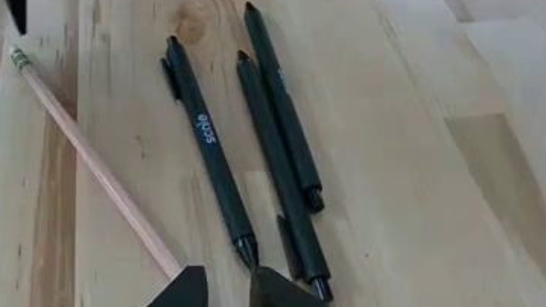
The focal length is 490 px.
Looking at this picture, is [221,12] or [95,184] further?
[221,12]

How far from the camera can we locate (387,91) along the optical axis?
0.269 m

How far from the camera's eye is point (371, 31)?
0.299 meters

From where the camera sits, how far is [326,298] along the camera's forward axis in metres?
0.187

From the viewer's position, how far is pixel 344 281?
0.650ft

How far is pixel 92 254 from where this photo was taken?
19.3cm

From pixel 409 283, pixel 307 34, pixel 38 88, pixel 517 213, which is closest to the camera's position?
pixel 409 283

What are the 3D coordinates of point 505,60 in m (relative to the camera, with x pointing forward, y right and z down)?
(0.292, 0.122, -0.049)

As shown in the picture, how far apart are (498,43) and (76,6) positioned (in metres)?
0.243

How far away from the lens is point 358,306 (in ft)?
0.630

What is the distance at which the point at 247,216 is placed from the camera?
0.208 metres

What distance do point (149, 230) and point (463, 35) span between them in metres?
0.209

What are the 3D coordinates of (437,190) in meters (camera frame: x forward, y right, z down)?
(0.231, 0.071, 0.017)

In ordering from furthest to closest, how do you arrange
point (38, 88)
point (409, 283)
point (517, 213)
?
1. point (38, 88)
2. point (517, 213)
3. point (409, 283)

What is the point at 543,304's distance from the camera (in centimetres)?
20.0

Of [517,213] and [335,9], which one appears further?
[335,9]

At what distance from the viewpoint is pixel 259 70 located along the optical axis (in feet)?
0.884

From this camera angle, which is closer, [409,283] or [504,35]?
[409,283]

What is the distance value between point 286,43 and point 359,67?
0.042 meters

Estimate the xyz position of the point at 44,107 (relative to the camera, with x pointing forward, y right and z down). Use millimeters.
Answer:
(243, -118, -25)

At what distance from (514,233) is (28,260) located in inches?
8.01

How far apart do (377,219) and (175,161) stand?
0.307ft

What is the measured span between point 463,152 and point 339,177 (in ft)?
0.199
